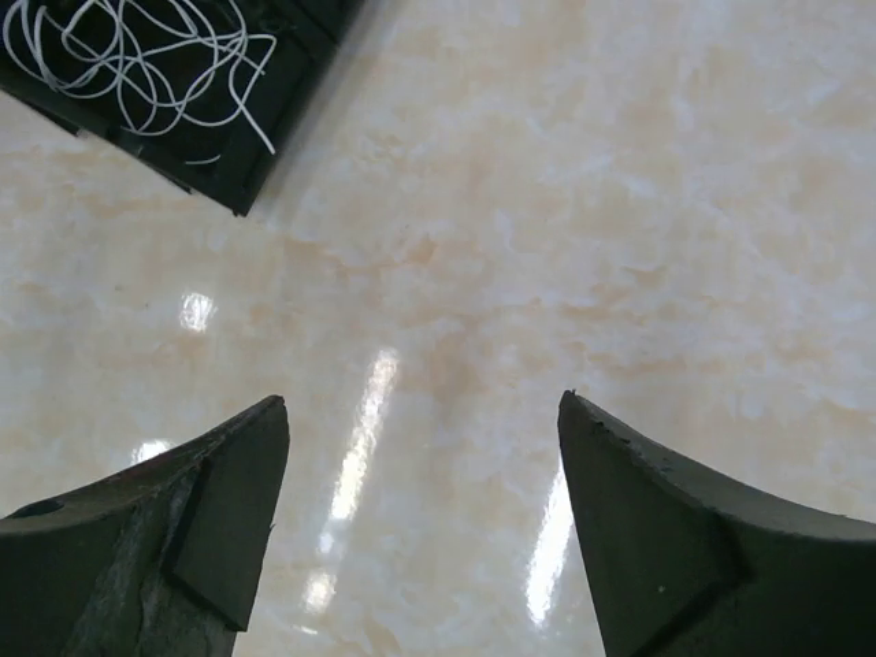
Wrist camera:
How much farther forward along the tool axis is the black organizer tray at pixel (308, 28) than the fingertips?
about 25.4 centimetres
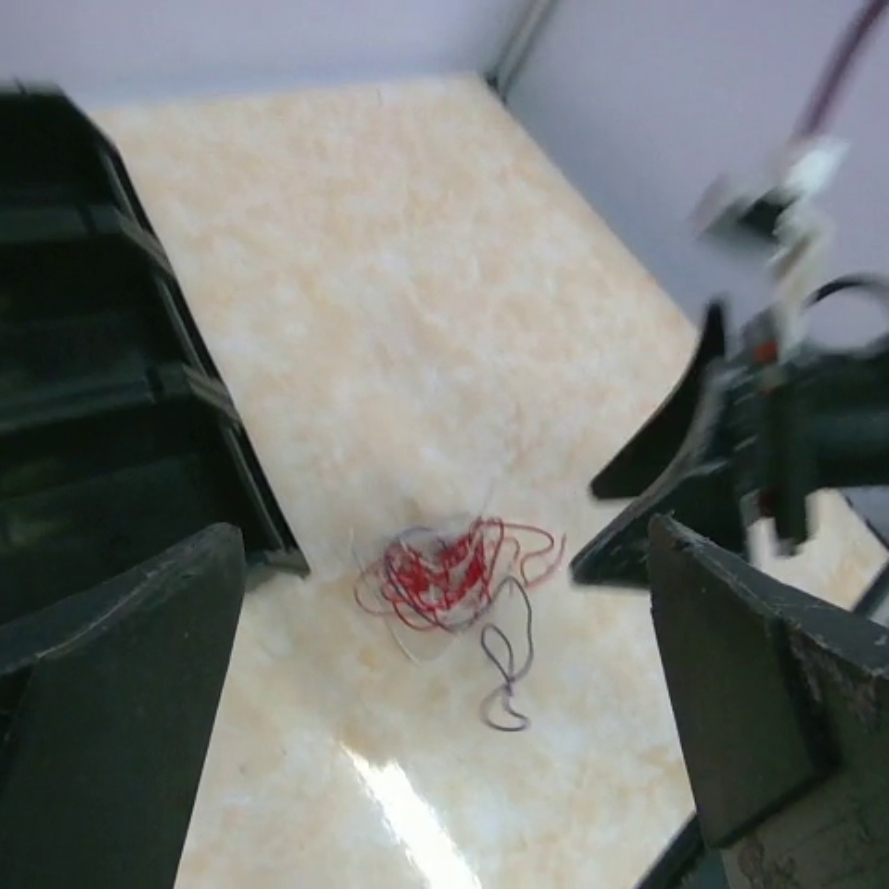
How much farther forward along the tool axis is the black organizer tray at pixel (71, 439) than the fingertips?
about 16.9 centimetres
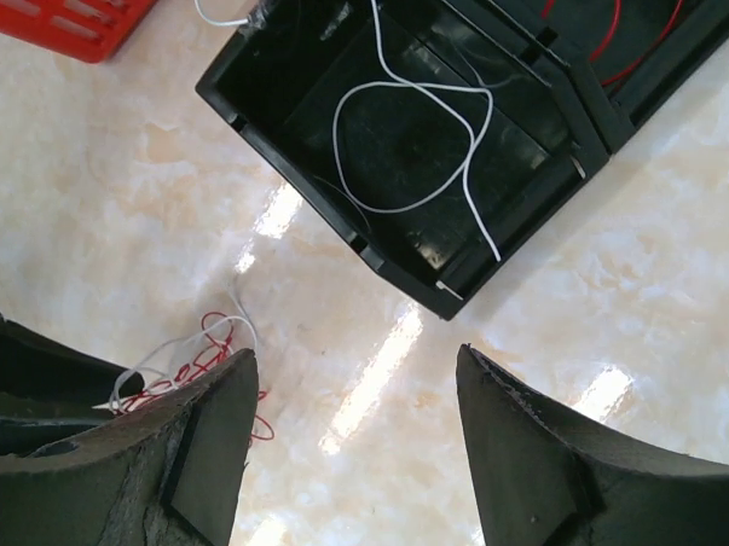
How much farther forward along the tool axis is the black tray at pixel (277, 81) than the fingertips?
about 19.3 centimetres
